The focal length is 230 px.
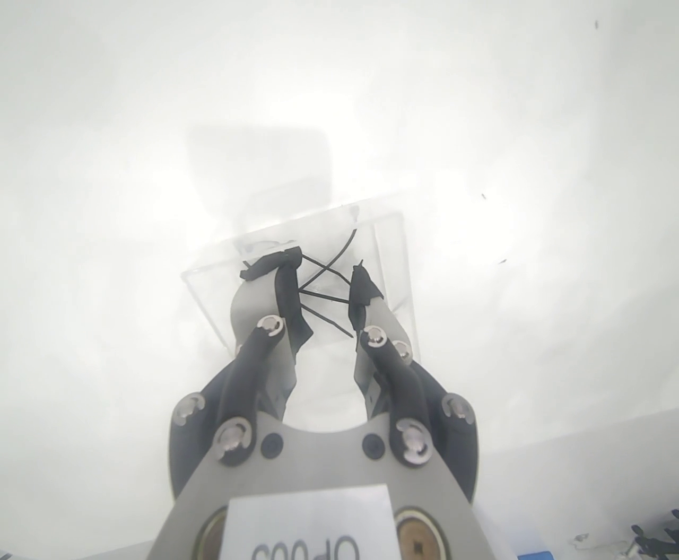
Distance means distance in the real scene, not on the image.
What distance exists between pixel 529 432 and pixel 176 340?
334 mm

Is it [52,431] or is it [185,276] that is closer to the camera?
[185,276]

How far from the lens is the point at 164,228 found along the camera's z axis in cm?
12.9

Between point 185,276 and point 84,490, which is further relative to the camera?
point 84,490

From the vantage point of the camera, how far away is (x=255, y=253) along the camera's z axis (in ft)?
0.45

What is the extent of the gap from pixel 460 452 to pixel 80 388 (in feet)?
0.79

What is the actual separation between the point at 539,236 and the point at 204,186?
0.20 metres

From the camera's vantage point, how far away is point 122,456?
0.677ft

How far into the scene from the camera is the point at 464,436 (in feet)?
0.21

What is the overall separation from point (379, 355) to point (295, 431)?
36 millimetres

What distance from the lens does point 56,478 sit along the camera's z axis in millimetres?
210

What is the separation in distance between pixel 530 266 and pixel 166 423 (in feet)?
0.97

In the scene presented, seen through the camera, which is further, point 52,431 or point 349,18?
point 52,431

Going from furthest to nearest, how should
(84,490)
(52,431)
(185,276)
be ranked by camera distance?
1. (84,490)
2. (52,431)
3. (185,276)

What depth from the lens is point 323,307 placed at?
0.16 metres

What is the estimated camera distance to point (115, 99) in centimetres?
10.4

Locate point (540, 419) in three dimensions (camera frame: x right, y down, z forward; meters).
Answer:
(0.207, 0.137, 0.229)

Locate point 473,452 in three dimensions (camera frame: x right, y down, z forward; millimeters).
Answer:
(39, 46, 62)

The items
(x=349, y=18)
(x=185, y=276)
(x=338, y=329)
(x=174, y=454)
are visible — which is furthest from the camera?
(x=338, y=329)

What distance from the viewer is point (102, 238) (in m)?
0.13

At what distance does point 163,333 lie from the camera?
0.516 ft

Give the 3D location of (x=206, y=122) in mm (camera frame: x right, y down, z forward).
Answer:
(-56, -72, 110)

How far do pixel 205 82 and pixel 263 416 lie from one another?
135 millimetres
